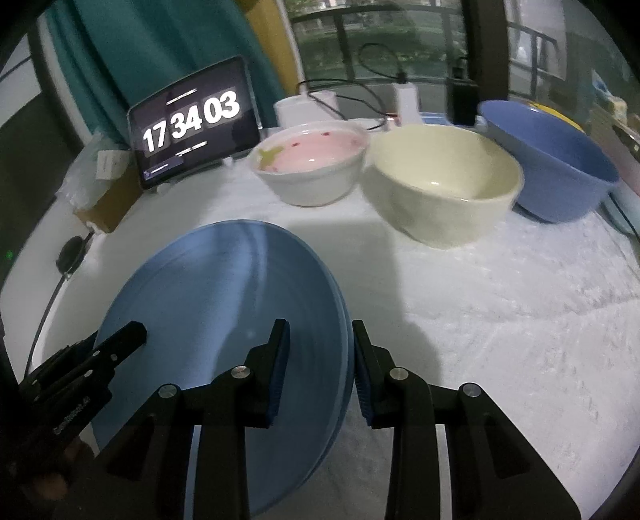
Query: Give me the range from the camera to the blue plate near column 224, row 320.
a. 157 millimetres
b. 97 millimetres
Result: a
Query: Looking at this photo, would you say the white-covered counter near column 500, row 320 is nearer to the camera than the cream bowl near column 444, row 184?
a. Yes
b. No
Result: a
Query: I need to know: is pixel column 301, row 183 over 400 millimetres from the camera?
a. No
b. Yes
Result: a
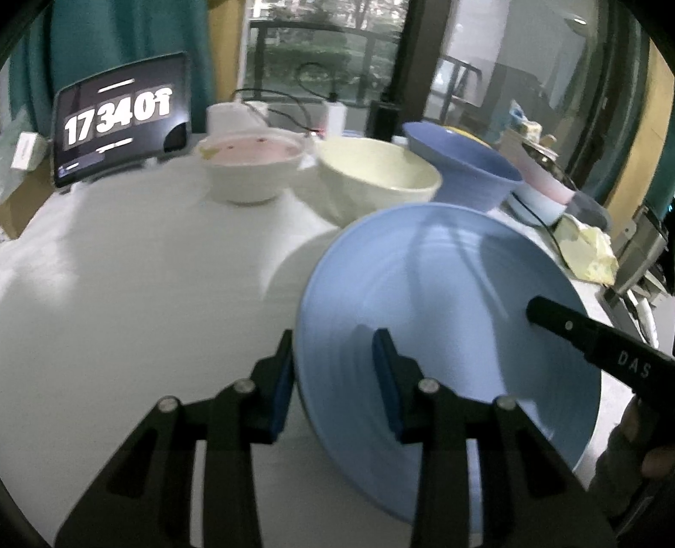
Query: Give me the range from the camera to pixel column 336, row 316.
a. 66 millimetres
b. 128 millimetres
c. 34 millimetres
d. 17 millimetres
Result: b
Query: Looking at this photo, would you say pixel column 217, row 190 is nearer to the camera than pixel column 365, row 278?
a. No
b. Yes
Result: a
Query: I need to know: is pixel column 222, row 204 over 200 millimetres from the camera?
a. No
b. Yes
Result: b
